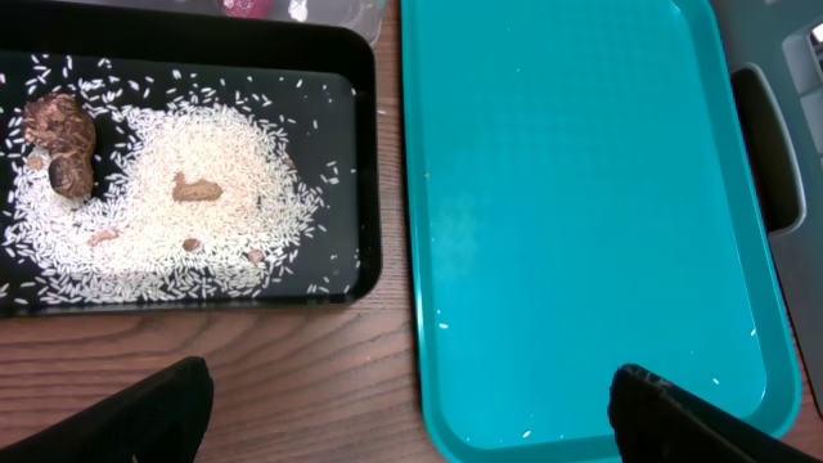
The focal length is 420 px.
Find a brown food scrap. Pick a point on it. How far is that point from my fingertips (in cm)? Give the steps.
Where the fingertips would meet: pixel (408, 380), depth ≈ 9.5 cm
Brown food scrap: pixel (203, 190), depth ≈ 27.0 cm
Forward = object depth − fingertip depth = 27.0 − 9.5 = 17.5 cm
Right of the fingertips ≈ -13.5 cm
Down from the fingertips ≈ -6.1 cm
Total distance = √(forward² + right² + down²) = √(17.5² + (-13.5)² + (-6.1)²) = 22.9 cm
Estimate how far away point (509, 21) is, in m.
0.355
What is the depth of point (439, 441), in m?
0.257
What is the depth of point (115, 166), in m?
0.267
